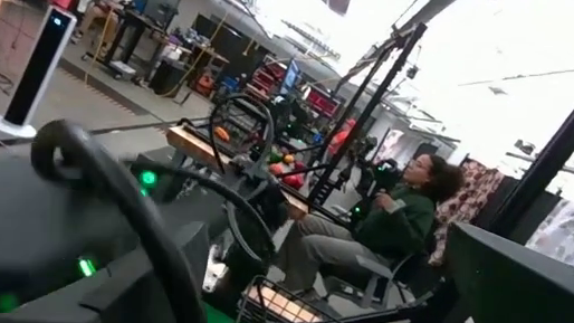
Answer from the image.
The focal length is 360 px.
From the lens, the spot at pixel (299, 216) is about 173 cm away.
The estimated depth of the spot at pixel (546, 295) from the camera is 7 cm.
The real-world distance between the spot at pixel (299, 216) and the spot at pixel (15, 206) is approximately 162 cm.
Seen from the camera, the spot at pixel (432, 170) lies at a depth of 224 cm.
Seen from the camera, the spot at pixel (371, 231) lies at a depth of 204 cm.
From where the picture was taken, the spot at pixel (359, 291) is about 209 cm away.
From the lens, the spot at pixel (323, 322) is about 71 cm away.
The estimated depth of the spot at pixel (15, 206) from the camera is 14 cm.
